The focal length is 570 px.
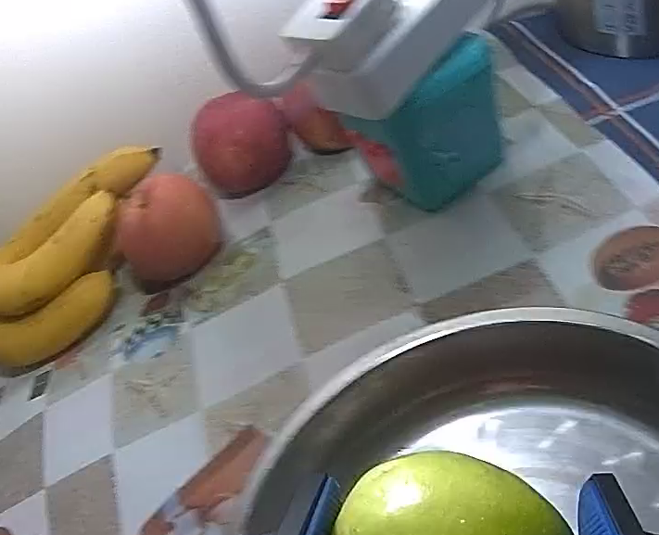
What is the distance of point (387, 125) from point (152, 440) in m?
0.216

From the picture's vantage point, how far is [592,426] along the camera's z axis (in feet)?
0.696

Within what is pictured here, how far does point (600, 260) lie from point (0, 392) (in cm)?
45.4

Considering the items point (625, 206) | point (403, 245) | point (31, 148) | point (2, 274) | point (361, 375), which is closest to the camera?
point (361, 375)

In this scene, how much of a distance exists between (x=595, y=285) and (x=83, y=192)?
35.8cm

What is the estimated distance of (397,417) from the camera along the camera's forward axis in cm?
24.4

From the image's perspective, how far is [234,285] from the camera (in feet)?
1.184

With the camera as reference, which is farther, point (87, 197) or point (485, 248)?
point (87, 197)

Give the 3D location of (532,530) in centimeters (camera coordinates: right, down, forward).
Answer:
(3.8, 5.1, 9.6)

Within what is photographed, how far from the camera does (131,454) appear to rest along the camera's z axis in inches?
12.05

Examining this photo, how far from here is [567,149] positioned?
326 millimetres

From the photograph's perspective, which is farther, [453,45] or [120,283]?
[120,283]

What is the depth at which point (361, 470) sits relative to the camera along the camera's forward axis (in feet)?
0.788

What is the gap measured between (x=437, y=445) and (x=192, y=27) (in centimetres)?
36.6

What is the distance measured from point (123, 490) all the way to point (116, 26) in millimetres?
340

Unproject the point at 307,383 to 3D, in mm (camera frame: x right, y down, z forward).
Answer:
(-12, 59, 287)

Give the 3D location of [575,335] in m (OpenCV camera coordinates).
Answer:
(0.099, 0.027, 0.214)

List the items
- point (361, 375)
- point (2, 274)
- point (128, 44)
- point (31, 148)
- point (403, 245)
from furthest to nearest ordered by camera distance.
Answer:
point (31, 148), point (128, 44), point (2, 274), point (403, 245), point (361, 375)

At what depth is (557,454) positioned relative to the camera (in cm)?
21.3

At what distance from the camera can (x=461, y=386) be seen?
0.787 feet

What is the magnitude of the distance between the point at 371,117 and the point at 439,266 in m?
0.090

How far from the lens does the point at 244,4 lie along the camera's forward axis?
420mm

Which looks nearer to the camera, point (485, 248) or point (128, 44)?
point (485, 248)
